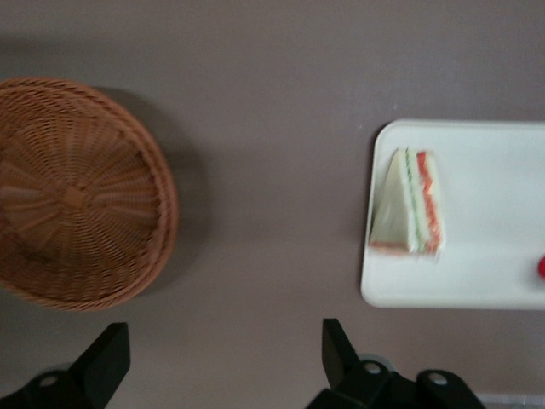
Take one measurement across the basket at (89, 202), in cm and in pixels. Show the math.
Physical size ≈ 28.1 cm
Opposite edges: (88, 88), (88, 309)
Size in pixels = 309 − 88 = 221 px
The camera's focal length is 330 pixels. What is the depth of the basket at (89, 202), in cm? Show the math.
Depth = focal length × physical size / size in pixels = 330 × 28.1 / 221 = 42.0 cm
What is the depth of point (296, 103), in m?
0.428
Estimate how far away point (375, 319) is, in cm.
50.1
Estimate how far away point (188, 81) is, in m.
0.420
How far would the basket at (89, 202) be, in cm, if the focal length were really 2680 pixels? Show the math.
Depth = focal length × physical size / size in pixels = 2680 × 28.1 / 221 = 340.8 cm
